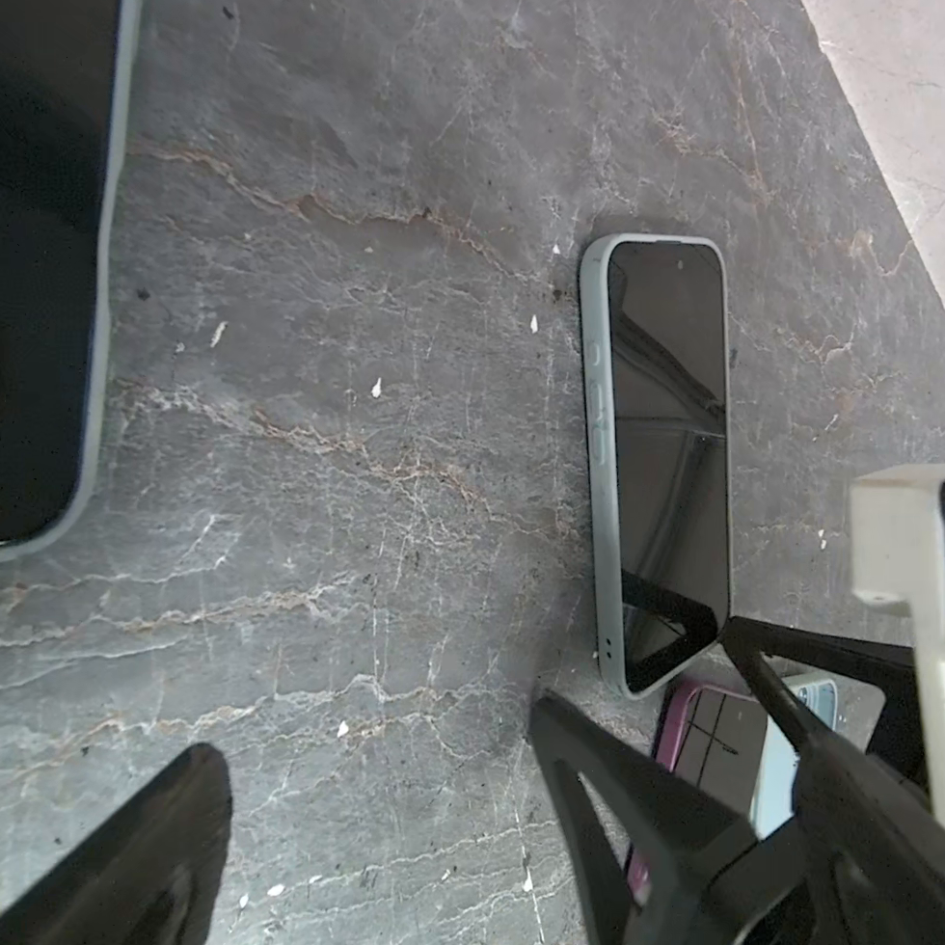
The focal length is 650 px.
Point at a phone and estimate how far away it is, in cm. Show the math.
Location: (650, 283)
Edge pixels: (650, 235), (664, 681)
Size in the image = √((664 - 650)² + (681 - 235)²) = 446 px
Real size ≈ 15.1 cm
Distance from the camera = focal length × real size / size in the image = 650 × 15.1 / 446 = 22.0 cm
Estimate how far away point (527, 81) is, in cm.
19.6
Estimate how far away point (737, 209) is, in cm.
28.1
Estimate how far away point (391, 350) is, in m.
0.167
